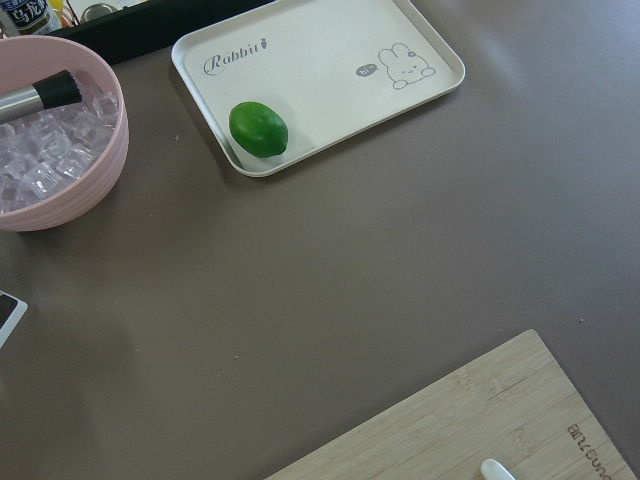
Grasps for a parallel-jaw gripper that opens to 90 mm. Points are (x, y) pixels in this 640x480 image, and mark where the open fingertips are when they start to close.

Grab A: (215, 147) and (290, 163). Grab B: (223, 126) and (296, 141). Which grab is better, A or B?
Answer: B

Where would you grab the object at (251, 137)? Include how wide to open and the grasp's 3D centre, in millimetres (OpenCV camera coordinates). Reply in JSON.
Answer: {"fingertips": [[225, 122], [293, 149]], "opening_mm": 80, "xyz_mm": [-65, -113, 492]}

